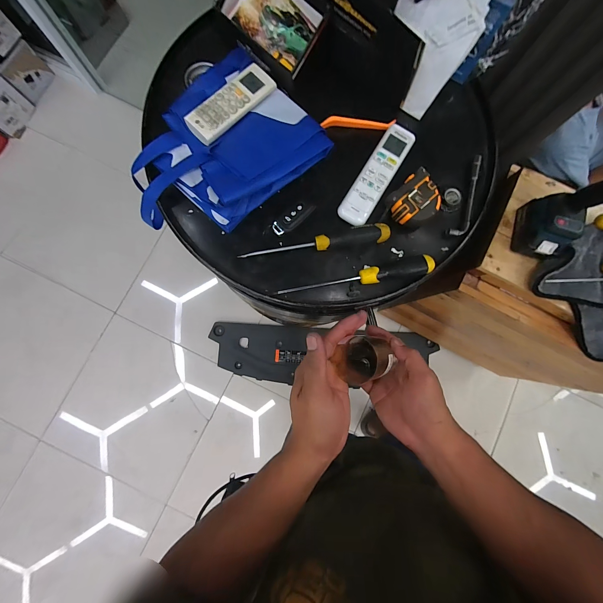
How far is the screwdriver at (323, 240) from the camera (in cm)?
43.1
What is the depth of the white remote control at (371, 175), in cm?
44.7
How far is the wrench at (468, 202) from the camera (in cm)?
45.9
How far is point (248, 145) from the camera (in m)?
0.403
